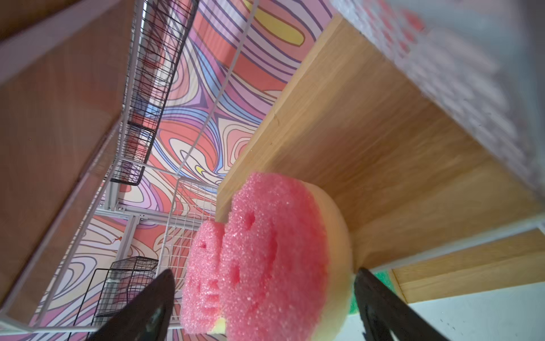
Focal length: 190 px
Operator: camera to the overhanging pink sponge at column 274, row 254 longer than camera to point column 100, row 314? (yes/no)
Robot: No.
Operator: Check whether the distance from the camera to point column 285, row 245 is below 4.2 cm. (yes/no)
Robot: No.
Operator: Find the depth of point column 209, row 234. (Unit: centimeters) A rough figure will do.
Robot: 20 cm.
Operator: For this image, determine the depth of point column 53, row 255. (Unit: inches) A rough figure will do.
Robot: 6 in.
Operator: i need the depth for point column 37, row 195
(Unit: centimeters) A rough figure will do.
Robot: 11 cm.
